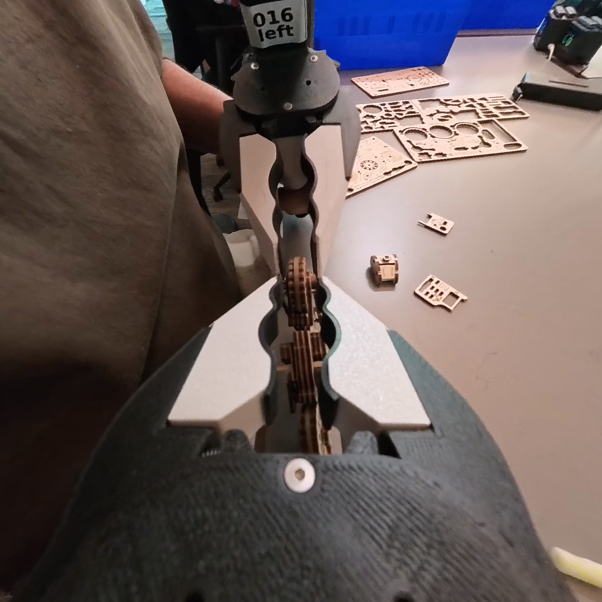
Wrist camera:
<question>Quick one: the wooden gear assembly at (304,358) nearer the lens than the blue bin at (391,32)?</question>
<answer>Yes.</answer>
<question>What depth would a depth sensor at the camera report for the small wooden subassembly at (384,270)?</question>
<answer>I'd say 233 millimeters.</answer>
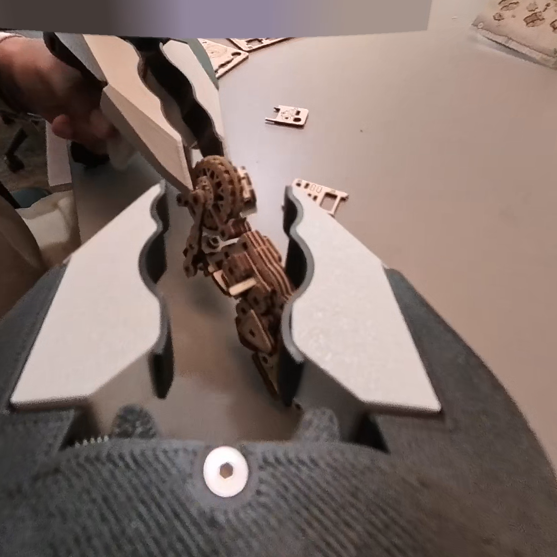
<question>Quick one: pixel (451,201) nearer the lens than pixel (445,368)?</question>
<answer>No.</answer>
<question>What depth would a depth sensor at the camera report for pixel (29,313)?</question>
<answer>I'd say 73 millimeters.</answer>
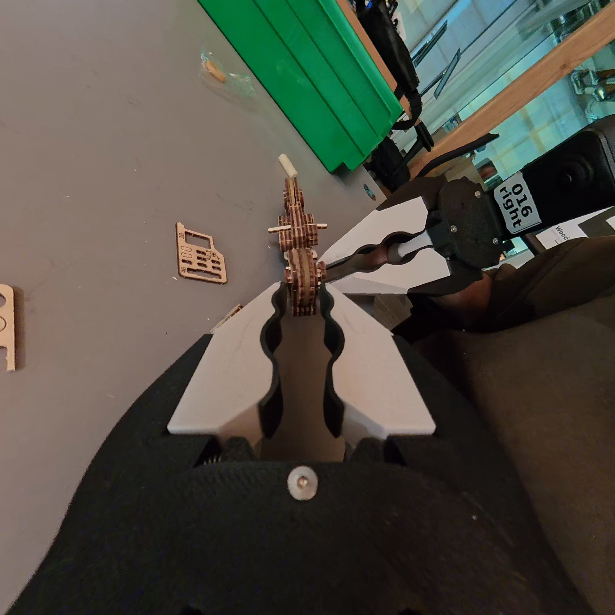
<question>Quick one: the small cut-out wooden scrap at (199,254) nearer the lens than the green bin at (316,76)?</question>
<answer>Yes.</answer>
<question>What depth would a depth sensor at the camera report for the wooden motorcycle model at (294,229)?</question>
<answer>I'd say 173 millimeters.</answer>
